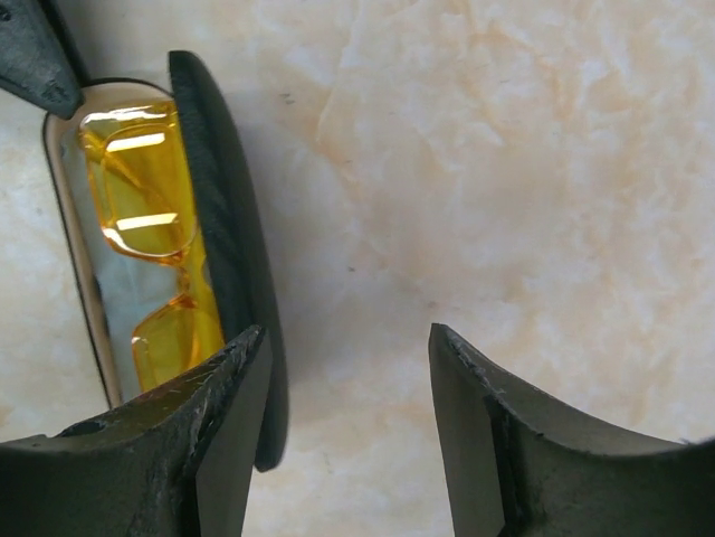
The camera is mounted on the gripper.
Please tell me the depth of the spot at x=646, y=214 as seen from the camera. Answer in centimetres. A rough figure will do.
27cm, roughly.
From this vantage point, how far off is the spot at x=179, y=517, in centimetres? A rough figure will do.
I'd estimate 8cm.
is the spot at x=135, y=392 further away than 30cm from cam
no
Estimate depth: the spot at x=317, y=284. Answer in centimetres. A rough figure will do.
I'd estimate 24cm.
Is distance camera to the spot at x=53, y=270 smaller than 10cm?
no
